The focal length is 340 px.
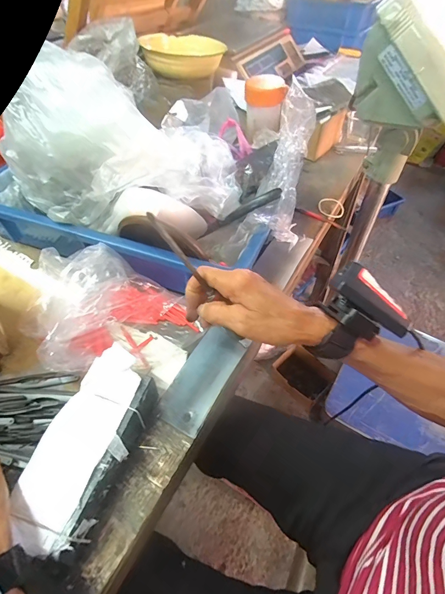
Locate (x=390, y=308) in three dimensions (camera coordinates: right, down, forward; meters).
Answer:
(0.136, 0.010, 0.274)

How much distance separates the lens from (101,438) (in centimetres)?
29.1

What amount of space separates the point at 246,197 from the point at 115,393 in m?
0.340

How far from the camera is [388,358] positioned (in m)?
0.293

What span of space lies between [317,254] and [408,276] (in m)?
0.476

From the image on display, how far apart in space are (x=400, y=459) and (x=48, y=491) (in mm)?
387

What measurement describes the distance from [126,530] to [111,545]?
1.5cm

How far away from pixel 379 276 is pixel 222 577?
1.181m

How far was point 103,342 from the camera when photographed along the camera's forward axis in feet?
1.262

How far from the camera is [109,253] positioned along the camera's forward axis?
406mm

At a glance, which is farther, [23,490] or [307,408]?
[307,408]

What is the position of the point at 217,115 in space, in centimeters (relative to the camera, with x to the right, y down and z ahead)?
(-0.9, -33.7, 62.9)

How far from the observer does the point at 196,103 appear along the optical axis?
61.6 centimetres

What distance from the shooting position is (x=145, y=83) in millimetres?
661

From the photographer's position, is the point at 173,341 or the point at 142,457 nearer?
the point at 142,457

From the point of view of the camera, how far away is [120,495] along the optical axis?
30.1 centimetres

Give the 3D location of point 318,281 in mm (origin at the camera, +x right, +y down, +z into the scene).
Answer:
(327, -51, 1156)

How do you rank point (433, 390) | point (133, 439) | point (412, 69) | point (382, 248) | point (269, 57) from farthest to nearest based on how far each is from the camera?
1. point (382, 248)
2. point (269, 57)
3. point (412, 69)
4. point (133, 439)
5. point (433, 390)

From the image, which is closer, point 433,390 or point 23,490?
point 23,490

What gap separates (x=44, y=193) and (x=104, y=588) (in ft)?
1.329

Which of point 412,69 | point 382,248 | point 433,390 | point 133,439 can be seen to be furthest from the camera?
point 382,248

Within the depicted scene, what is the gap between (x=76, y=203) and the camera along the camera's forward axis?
16.50 inches

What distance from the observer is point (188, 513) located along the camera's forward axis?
0.824m
